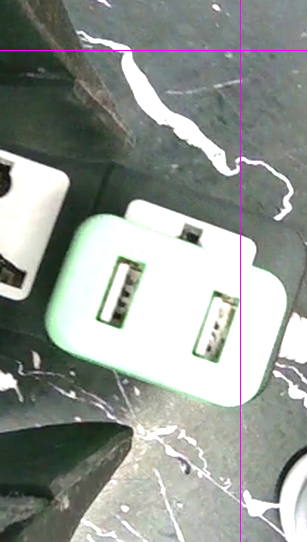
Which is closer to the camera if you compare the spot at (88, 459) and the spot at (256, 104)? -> the spot at (88, 459)
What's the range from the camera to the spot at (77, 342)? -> about 4.4 inches
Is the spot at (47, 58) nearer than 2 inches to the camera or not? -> nope
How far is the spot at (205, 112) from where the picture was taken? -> about 7.8 inches
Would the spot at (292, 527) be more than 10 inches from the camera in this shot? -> nope
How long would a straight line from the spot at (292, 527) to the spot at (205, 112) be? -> about 4.9 inches
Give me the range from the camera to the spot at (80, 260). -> about 4.5 inches
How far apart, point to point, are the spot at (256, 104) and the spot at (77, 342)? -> about 4.6 inches
